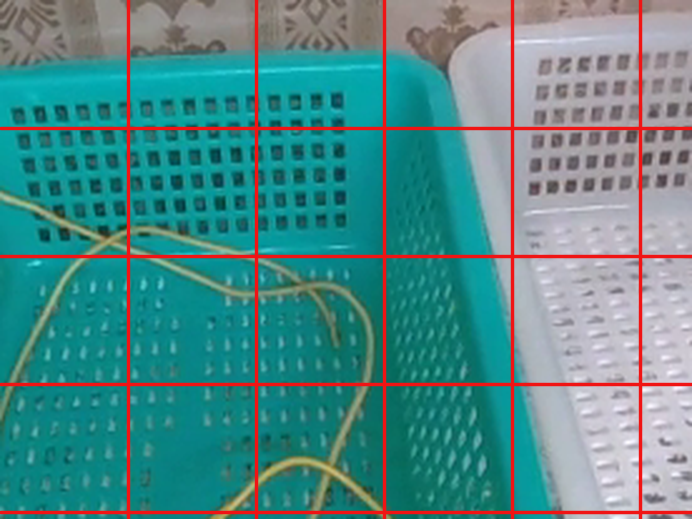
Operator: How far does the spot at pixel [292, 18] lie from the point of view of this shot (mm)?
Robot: 496
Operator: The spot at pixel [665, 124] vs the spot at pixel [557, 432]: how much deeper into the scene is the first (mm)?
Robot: 204
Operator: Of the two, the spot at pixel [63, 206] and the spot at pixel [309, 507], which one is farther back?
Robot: spot at pixel [63, 206]
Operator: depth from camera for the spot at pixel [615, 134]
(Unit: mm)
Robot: 533
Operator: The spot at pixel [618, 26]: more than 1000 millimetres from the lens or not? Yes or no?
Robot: No.
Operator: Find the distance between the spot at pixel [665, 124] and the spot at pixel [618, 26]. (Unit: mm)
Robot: 62
